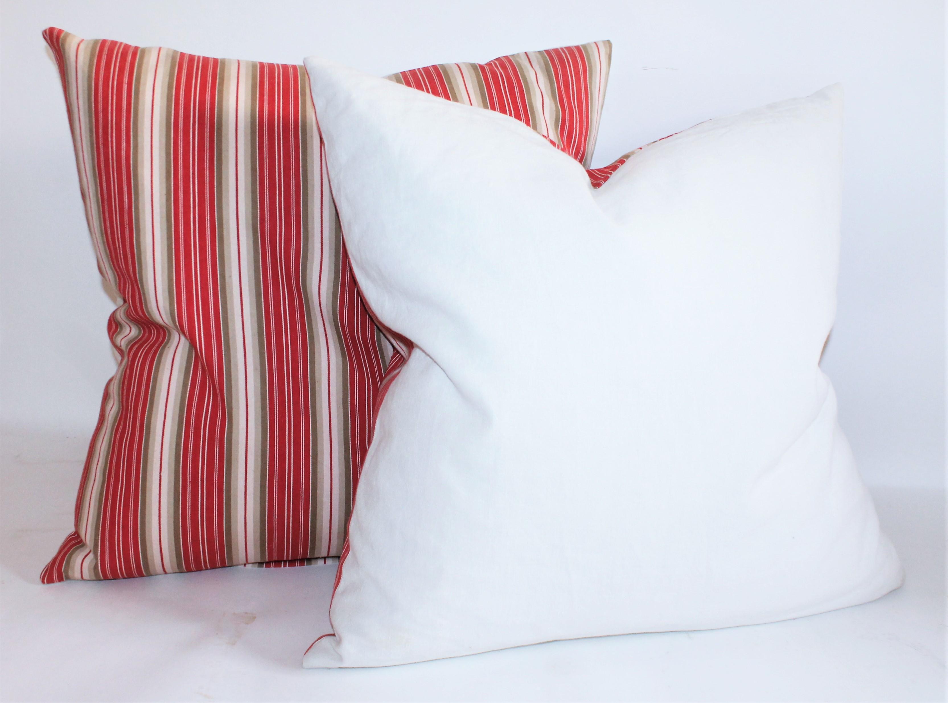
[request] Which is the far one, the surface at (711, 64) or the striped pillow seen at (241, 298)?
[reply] The surface at (711, 64) lies farther out.
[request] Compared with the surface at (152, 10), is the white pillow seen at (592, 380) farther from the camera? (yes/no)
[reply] no
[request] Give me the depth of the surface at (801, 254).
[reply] 81 centimeters, roughly.
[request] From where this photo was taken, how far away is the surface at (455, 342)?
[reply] The surface at (455, 342) sits about 77 centimeters away.
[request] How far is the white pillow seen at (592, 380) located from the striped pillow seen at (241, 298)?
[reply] Roughly 38 centimeters in a straight line.
